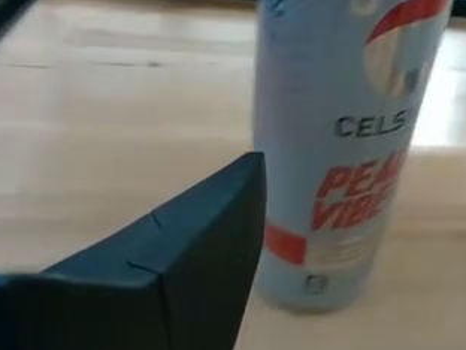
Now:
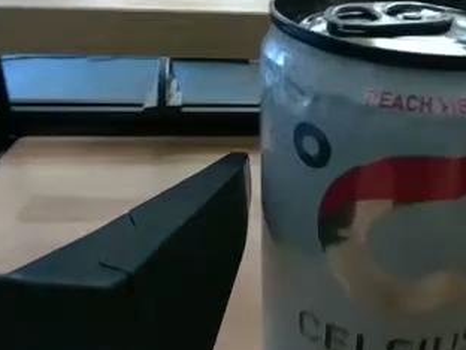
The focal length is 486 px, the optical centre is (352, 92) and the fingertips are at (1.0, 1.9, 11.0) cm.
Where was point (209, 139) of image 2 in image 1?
out of view
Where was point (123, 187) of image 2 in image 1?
[143, 27]
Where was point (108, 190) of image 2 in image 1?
[131, 29]
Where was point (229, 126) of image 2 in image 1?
out of view
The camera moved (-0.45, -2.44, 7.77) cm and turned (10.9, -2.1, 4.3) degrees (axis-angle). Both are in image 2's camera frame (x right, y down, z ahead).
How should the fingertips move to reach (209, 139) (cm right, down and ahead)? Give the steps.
Match in image 1: out of view, so can't triangulate
Depth ≈ 34.7 cm
Right of the camera = (x - centre x) · depth / focal length = (209 - 352) · 34.7 / 486 = -10.2 cm
Down from the camera = (y - centre y) · depth / focal length = (139 - 92) · 34.7 / 486 = 3.4 cm
From the fingertips = (right, down, depth) - fingertips = (-10.2, 3.4, 34.7) - (1.0, 1.9, 11.0) = (-11.2, 1.5, 23.7) cm
If I closed now, would that point be between the fingertips? no
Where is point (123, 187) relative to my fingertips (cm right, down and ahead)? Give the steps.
Match in image 1: (143, 27)
Lens distortion: small
Without the rotation = (143, 27) rotated by (-10.9, 2.1, -4.3) degrees = (164, 135)
Disparity in y = 135 - 187 = -52 px
Pixels from centre = 135 - 92 = 43 px
Depth = (focal length · move down - pixels from centre · move ahead) / disparity = (486 · (-2.44) - 43 · 7.77) / (-52) = (-1185.84 - 334.11) / (-52) = -1519.95 / (-52) = 29.2 cm
Right of the camera ≈ -13.9 cm
Down from the camera ≈ 5.8 cm
From the fingertips = (right, down, depth) - fingertips = (-13.9, 5.8, 29.2) - (1.0, 1.9, 11.0) = (-14.9, 3.9, 18.2) cm
If I closed now, would that point be between the fingertips? no
